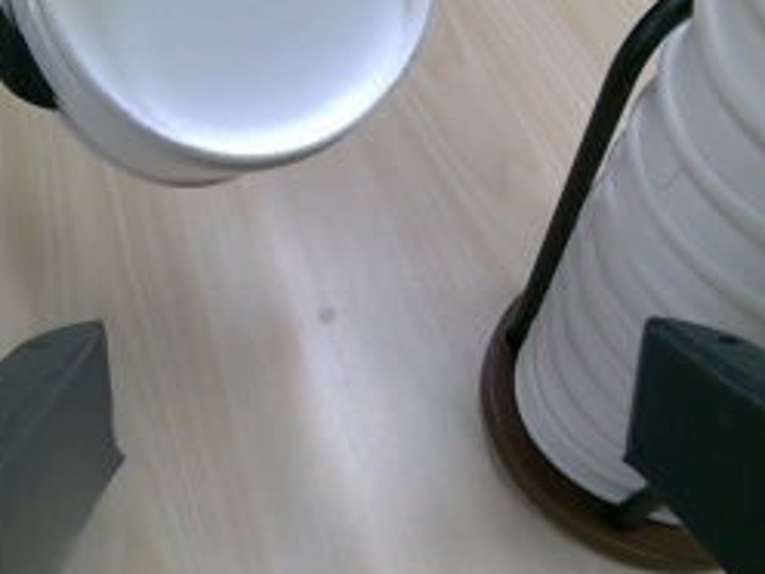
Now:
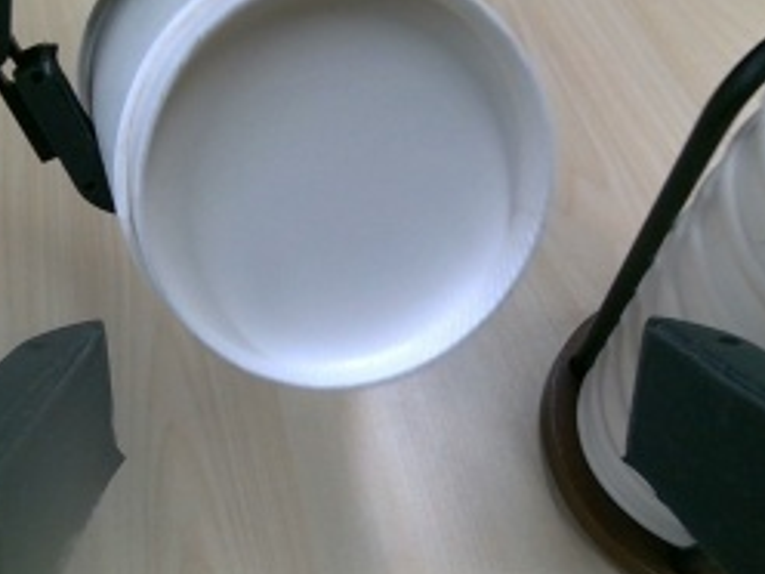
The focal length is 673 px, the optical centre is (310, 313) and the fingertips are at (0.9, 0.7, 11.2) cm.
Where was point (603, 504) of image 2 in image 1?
[540, 466]
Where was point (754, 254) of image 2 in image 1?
[659, 198]
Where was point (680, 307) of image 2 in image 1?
[598, 259]
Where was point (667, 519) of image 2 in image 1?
[601, 475]
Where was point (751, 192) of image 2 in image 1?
[653, 142]
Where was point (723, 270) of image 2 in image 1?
[633, 218]
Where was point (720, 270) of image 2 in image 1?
[631, 218]
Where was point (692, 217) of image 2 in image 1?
[605, 175]
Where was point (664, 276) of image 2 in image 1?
[584, 234]
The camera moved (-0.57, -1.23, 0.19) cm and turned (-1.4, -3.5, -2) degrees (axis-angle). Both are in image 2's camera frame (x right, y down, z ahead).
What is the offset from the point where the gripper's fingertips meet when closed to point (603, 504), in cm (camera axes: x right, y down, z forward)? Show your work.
Match in image 1: (540, 466)
Lens distortion: small
Without the rotation = (540, 466) rotated by (1.4, 3.5, 2) degrees = (580, 461)
Shift in y = 461 − 504 = -43 px
Pixels from centre = 461 − 313 = 148 px
Depth = (focal length × move down − pixels from centre × move ahead) / shift = (673 × (-1.23) − 148 × 0.19) / (-43) = (-827.79 − 28.12) / (-43) = -855.91 / (-43) = 19.9 cm
Right of the camera = (x − centre x) × depth / focal length = (603 − 310) × 19.9 / 673 = 8.7 cm
Down from the camera = (y − centre y) × depth / focal length = (504 − 313) × 19.9 / 673 = 5.6 cm
From the fingertips = (right, down, depth) − fingertips = (8.7, 5.6, 19.9) − (0.9, 0.7, 11.2) = (7.8, 4.9, 8.7) cm
Between the fingers? no
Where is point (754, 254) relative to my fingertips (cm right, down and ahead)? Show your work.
Match in image 1: (659, 198)
Lens distortion: small
Without the rotation = (659, 198) rotated by (1.4, 3.5, 2) degrees = (719, 190)
Shift in y = 190 − 254 = -64 px
Pixels from centre = 190 − 313 = -123 px
Depth = (focal length × move down − pixels from centre × move ahead) / shift = (673 × (-1.23) − (-123) × 0.19) / (-64) = (-827.79 − (-23.37)) / (-64) = -804.42 / (-64) = 12.6 cm
Right of the camera = (x − centre x) × depth / focal length = (754 − 310) × 12.6 / 673 = 8.3 cm
Down from the camera = (y − centre y) × depth / focal length = (254 − 313) × 12.6 / 673 = -1.1 cm
From the fingertips = (right, down, depth) − fingertips = (8.3, -1.1, 12.6) − (0.9, 0.7, 11.2) = (7.4, -1.8, 1.4) cm
Between the fingers? no
